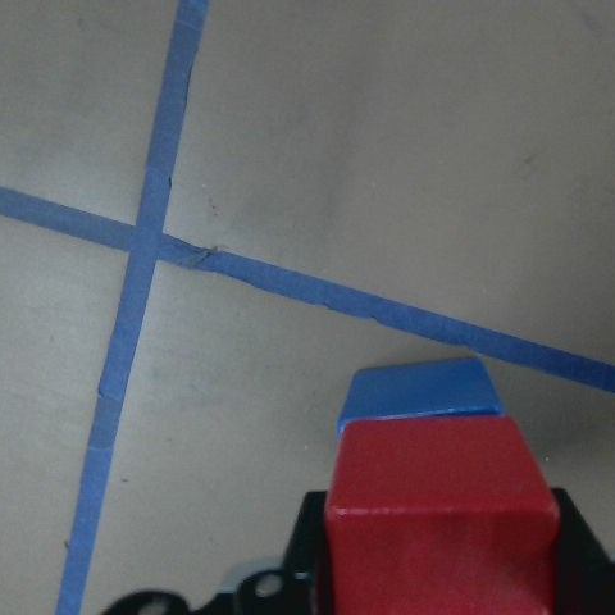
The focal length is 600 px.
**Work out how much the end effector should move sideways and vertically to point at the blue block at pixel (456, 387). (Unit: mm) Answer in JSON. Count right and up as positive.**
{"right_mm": 10, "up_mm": 29}

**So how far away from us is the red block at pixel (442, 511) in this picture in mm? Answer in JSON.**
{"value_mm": 126}

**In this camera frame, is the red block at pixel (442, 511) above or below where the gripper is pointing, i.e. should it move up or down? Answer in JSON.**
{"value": "up"}

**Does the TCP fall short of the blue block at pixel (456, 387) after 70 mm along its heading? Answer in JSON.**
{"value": false}

